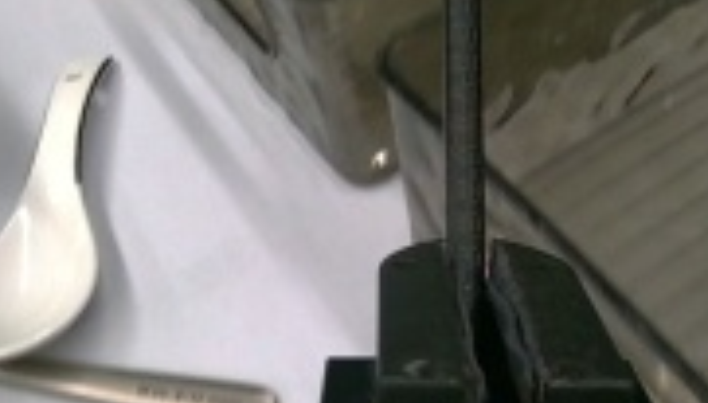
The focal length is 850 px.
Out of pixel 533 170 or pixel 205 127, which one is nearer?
pixel 533 170

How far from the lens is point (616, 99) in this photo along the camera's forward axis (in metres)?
0.262

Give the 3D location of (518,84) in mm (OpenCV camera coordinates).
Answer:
(44, -31, 229)

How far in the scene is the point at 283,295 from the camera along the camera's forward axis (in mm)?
249

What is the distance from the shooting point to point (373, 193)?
0.874 ft

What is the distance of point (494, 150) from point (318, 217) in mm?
59

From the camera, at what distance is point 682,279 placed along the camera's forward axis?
0.230 meters

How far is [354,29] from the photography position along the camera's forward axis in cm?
21.6

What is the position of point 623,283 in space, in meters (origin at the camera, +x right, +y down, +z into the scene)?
(0.075, 0.023, 0.232)

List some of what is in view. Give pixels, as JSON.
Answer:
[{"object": "thin black chopstick", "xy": [459, 13]}]

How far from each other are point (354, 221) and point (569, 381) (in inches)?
7.56

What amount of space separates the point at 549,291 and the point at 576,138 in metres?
0.186

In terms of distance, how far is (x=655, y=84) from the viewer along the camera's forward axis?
0.268 m

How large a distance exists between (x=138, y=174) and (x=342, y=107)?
0.085 meters

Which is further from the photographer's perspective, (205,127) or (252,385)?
(205,127)

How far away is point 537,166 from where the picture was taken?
0.260 metres

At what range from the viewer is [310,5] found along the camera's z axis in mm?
210
